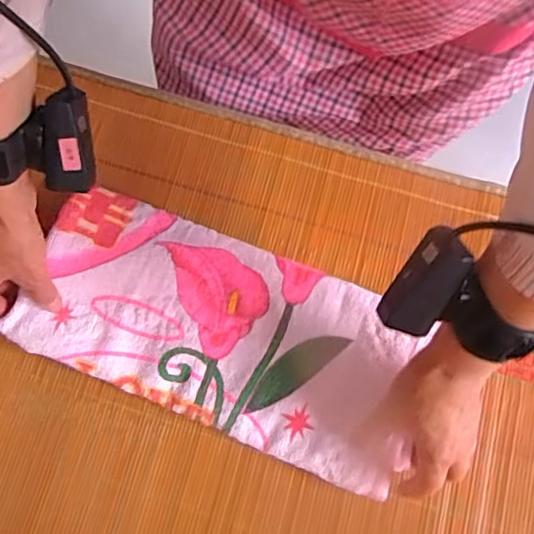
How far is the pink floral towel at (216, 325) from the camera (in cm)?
50.4
